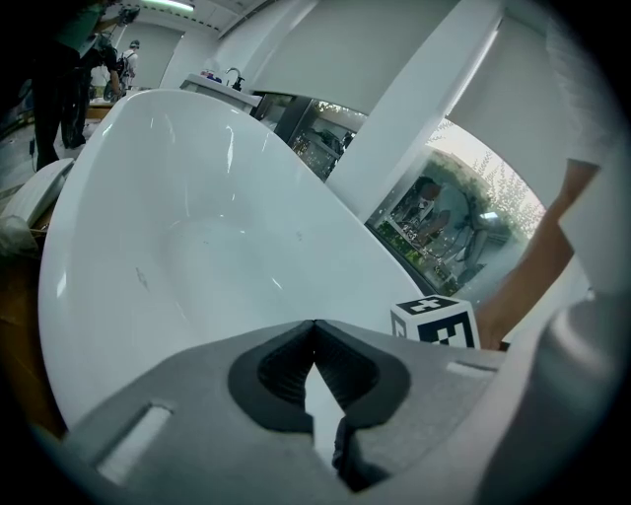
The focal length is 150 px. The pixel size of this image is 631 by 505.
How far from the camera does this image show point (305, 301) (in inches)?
22.48

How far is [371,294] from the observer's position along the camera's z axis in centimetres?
45.2

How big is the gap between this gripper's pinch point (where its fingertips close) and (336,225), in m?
0.439

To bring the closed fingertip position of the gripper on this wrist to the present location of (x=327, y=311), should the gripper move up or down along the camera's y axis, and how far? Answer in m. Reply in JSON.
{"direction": "down", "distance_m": 0.171}

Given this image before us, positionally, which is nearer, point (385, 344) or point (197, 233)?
point (385, 344)

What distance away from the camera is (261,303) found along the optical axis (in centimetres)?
52.7

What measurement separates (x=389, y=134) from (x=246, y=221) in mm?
733

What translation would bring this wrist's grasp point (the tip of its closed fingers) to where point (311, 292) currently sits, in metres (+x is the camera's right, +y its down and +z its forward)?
(-0.023, 0.109, 0.456)

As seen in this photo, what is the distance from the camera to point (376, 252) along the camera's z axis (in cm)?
44.8

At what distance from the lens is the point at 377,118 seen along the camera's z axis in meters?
0.438

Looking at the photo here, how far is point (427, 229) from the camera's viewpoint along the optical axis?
4.364ft

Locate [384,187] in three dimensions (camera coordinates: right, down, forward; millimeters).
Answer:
(274, -250, 535)

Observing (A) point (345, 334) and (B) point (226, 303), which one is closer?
(A) point (345, 334)

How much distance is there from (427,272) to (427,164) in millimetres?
1105

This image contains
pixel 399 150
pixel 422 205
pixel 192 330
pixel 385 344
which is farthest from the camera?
pixel 422 205

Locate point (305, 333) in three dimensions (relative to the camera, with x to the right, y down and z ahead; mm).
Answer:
(-7, 56, 93)

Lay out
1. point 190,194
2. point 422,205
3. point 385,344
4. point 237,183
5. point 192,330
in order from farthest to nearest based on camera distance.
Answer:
point 422,205 → point 237,183 → point 190,194 → point 192,330 → point 385,344

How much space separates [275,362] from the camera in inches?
2.53

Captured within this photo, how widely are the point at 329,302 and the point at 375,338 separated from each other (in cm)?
47.3

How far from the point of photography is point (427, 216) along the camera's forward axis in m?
1.316

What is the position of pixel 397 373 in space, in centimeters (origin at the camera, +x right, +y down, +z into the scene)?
(3.3, 5.0, 4.5)

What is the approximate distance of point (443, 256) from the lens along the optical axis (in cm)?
127.2

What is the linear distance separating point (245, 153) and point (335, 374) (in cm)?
89.2

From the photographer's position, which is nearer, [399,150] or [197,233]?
[399,150]

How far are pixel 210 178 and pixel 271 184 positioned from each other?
1.029ft

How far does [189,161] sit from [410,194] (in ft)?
5.563

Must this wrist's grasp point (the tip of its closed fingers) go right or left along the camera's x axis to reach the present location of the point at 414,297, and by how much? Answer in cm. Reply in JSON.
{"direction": "right", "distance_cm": 28.0}
